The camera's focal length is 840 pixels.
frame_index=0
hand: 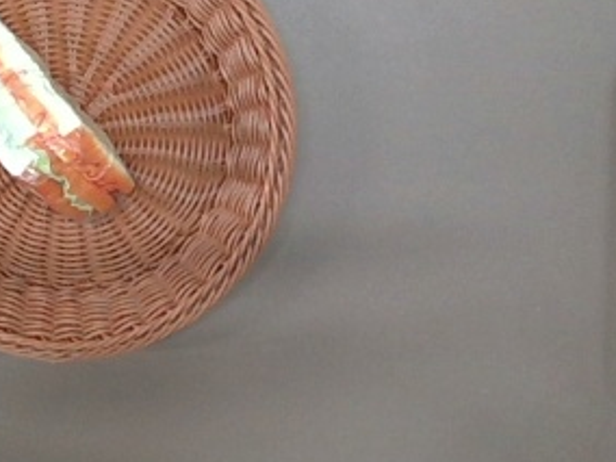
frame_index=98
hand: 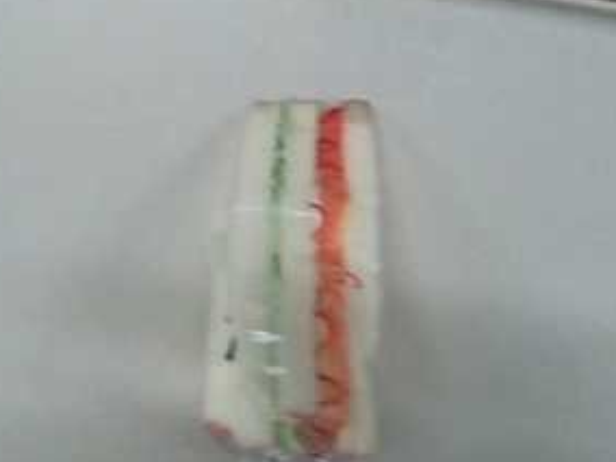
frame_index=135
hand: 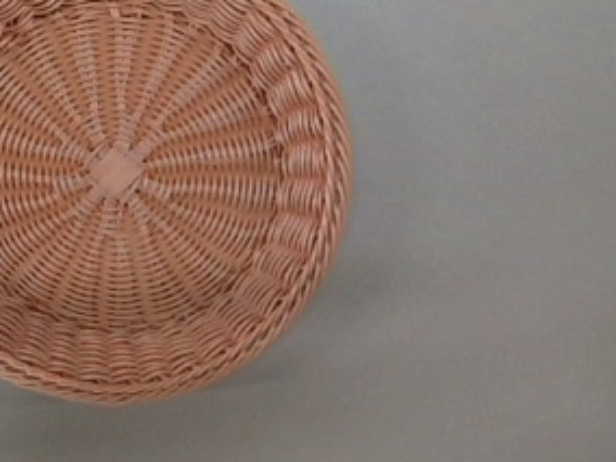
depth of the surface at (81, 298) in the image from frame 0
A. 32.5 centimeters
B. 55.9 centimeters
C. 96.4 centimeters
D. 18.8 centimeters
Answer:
B
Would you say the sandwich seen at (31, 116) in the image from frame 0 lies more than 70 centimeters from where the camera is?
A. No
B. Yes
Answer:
A
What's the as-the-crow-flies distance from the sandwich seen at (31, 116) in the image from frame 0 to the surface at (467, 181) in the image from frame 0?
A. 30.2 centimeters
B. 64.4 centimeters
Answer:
A
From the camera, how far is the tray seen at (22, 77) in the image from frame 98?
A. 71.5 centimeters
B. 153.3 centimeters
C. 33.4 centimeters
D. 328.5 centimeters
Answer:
C
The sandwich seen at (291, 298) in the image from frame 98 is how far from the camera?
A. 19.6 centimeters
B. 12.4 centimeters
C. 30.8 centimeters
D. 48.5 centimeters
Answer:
C
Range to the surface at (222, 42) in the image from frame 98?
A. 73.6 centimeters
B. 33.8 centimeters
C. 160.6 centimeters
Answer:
B
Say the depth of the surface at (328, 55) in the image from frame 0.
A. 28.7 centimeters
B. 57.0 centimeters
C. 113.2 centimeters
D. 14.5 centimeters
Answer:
B
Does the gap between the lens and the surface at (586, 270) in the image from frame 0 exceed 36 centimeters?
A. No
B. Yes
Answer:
B
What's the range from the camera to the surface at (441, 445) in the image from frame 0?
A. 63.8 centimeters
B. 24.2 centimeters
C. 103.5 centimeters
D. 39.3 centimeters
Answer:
A
